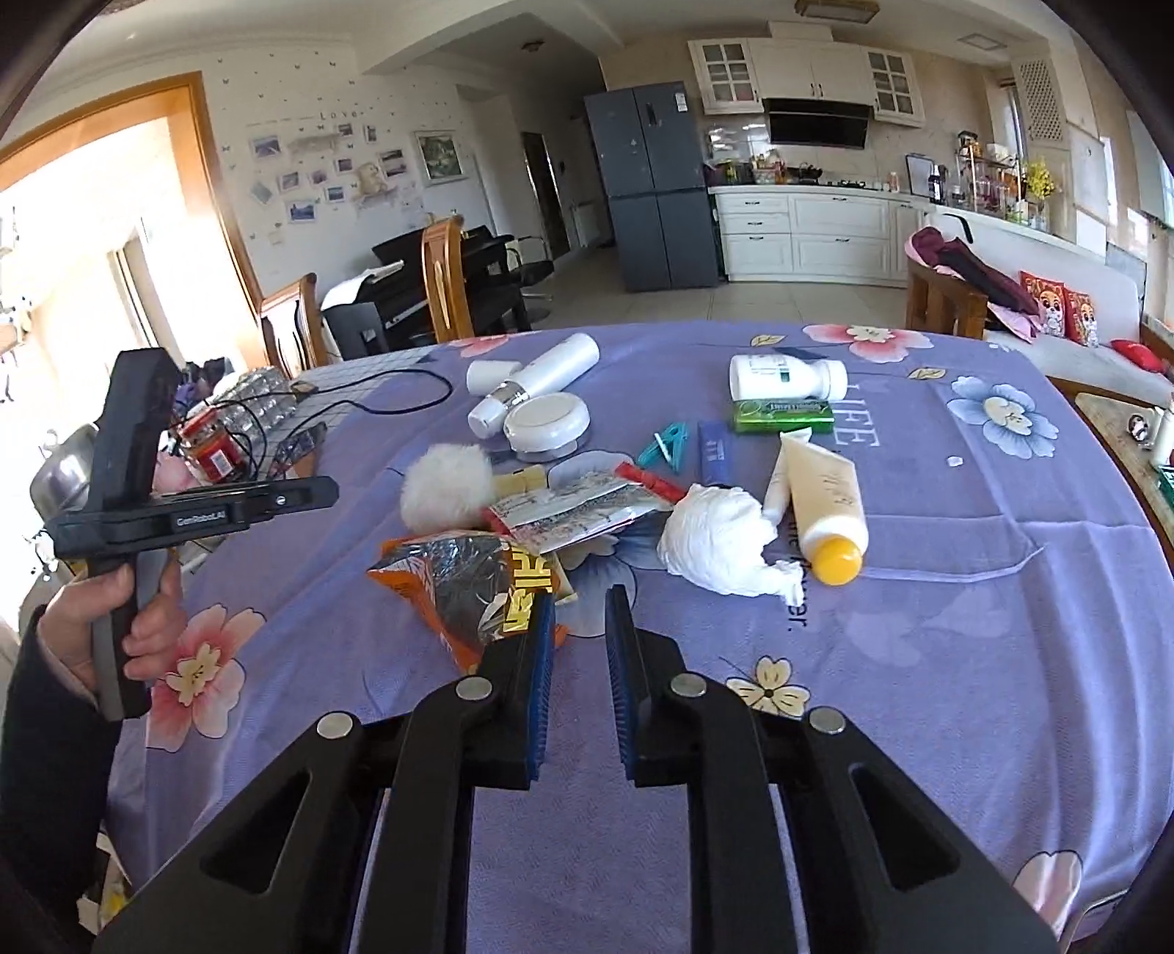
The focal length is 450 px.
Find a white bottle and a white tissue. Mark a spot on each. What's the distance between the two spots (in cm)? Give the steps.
White bottle: at (825, 492), depth ~ 22.4 cm
White tissue: at (715, 534), depth ~ 20.7 cm
Gap across the image ~ 7.6 cm
Depth gap = 22.4 - 20.7 = 1.7 cm
Total distance = sqrt(gap across the image**2 + depth gap**2) = sqrt(7.6**2 + 1.7**2) = 7.8 cm
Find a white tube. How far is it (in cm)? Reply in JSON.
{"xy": [776, 498], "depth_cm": 25.4}
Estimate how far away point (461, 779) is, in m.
0.06
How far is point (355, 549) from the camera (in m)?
0.32
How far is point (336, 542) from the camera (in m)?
0.33
